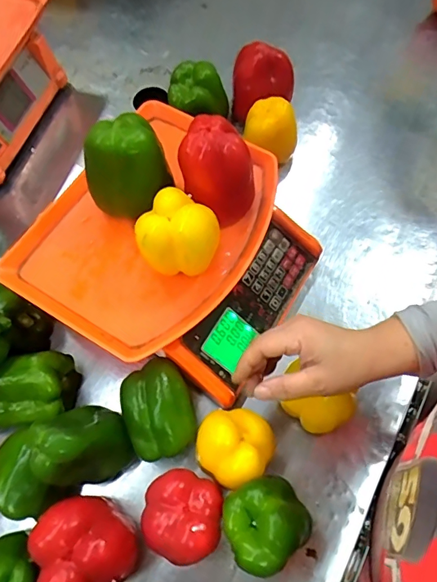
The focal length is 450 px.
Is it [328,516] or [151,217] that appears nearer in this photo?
[151,217]

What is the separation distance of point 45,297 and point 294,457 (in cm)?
32.1

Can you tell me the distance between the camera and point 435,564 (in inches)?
8.73

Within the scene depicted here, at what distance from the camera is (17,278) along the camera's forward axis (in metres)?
0.460

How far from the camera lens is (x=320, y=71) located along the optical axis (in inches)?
29.03

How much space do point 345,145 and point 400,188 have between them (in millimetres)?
103

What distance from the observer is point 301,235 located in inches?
21.19

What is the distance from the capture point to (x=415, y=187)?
0.643 meters

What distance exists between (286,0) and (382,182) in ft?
1.923

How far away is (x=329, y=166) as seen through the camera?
0.646 meters

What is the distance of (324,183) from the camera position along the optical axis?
2.090 ft

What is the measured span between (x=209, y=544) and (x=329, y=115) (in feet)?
1.965

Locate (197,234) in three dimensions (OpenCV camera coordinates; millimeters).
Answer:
(-19, -50, 396)

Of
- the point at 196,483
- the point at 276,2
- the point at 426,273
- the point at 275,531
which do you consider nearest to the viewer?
the point at 275,531

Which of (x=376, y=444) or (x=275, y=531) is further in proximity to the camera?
(x=376, y=444)

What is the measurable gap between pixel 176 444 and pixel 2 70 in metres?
0.555

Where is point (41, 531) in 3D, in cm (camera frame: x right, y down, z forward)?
(-15.9, 21.6, 40.0)

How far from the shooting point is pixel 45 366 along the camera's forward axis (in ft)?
1.558

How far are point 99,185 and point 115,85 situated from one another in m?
0.376

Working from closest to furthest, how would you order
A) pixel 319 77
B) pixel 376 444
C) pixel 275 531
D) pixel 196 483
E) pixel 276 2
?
pixel 275 531 < pixel 196 483 < pixel 376 444 < pixel 319 77 < pixel 276 2

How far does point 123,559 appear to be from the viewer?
0.411m

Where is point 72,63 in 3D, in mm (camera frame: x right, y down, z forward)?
(-242, -377, 740)
